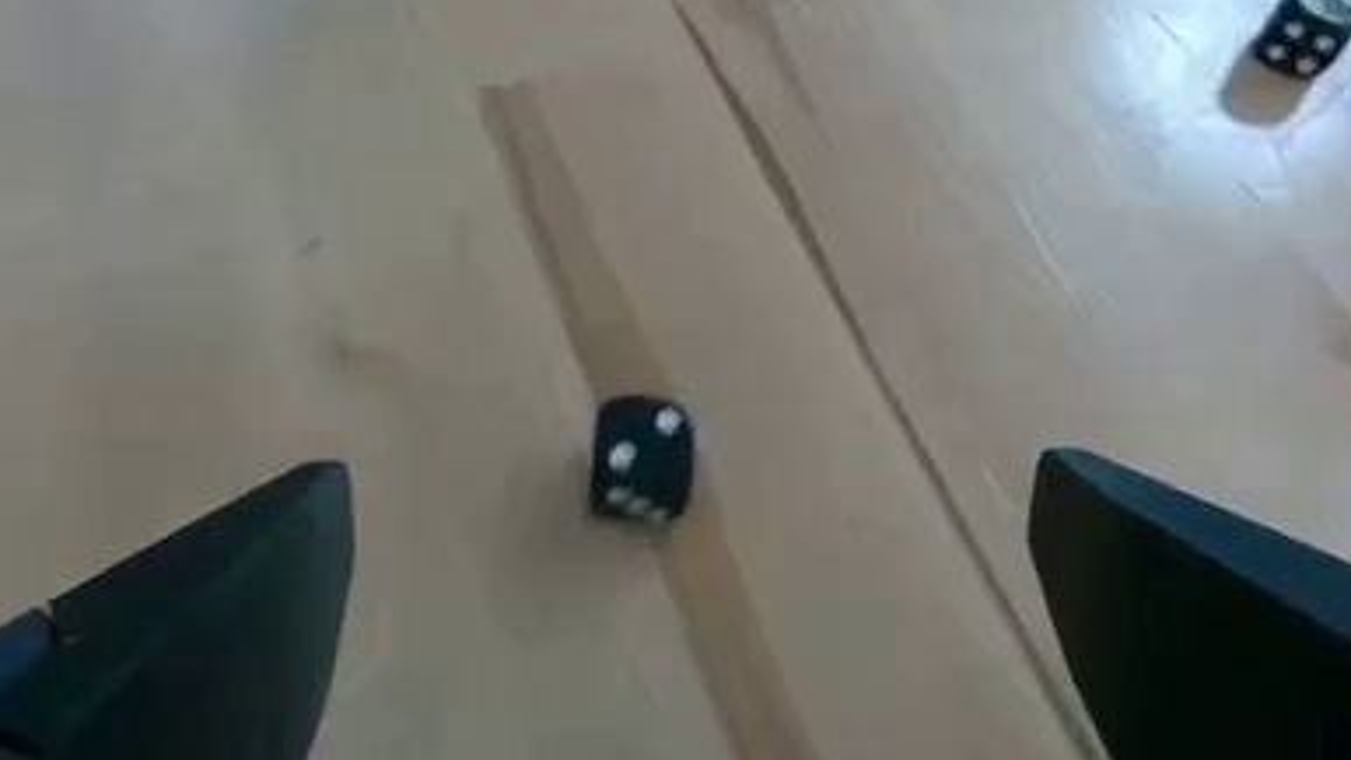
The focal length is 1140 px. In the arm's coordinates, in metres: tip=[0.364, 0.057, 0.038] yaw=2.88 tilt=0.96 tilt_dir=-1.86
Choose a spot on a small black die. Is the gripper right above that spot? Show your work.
Small black die: pixel (642, 432)
Spot straight below the gripper: (677, 680)
Gap right in the picture ≈ -0.005 m
Gap up in the picture ≈ 0.030 m
Picture right, in the arm's axes = (cos(yaw), sin(yaw)) = (cos(2.88), sin(2.88)) = (-0.966, 0.259)
Picture up, in the arm's axes = (-sin(yaw), cos(yaw)) = (-0.259, -0.966)
Move = gap right × picture right + gap up × picture up = -0.005 × (-0.966, 0.259) + 0.030 × (-0.259, -0.966) = (-0.003, -0.030) m
Goal = tip + move = (0.364, 0.057) + (-0.003, -0.030) = (0.361, 0.027) m
Distance to move = √((-0.003)² + (-0.030)²) = 0.030 m
Lined up (within 0.02 m)? 0.030 ≥ 0.02, so no
